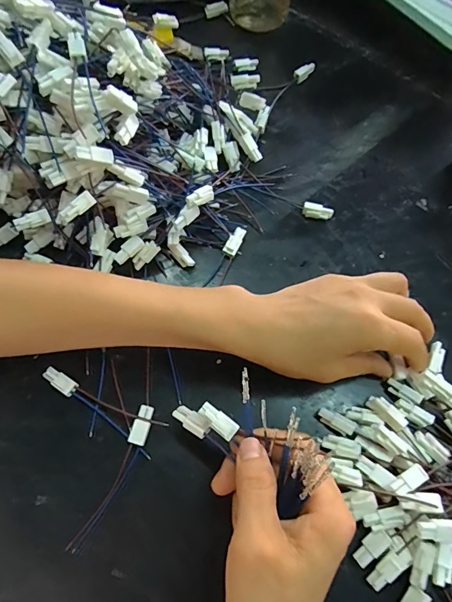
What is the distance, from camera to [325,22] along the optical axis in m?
0.46

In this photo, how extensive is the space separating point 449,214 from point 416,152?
0.07 meters

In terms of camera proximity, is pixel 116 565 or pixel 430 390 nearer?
pixel 116 565

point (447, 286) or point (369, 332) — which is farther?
point (447, 286)

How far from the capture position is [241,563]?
0.18 m

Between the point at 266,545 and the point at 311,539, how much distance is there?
24mm

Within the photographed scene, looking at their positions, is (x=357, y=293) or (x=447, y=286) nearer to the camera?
(x=357, y=293)

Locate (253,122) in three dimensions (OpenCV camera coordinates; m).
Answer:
(0.026, -0.170, 0.378)

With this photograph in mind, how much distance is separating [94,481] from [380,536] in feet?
0.60

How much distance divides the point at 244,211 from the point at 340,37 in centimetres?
27.1

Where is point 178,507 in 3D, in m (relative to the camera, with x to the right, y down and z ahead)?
(-0.031, 0.133, 0.256)

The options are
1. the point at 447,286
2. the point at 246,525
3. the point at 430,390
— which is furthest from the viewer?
the point at 447,286

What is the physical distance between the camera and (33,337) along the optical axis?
0.824 feet

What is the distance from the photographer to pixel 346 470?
25.4 cm

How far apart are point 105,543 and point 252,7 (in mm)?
531

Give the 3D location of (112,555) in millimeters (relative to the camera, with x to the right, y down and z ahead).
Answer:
(-69, 156, 244)

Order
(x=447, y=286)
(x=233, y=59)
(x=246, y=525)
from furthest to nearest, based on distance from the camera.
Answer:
(x=233, y=59)
(x=447, y=286)
(x=246, y=525)

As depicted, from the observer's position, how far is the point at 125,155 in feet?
0.92

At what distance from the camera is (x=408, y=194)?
36.5 cm

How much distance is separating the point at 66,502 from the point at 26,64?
285 millimetres

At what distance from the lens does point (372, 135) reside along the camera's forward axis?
392mm

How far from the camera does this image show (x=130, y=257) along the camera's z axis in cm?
30.8

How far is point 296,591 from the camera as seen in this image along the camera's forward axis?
18.1 centimetres
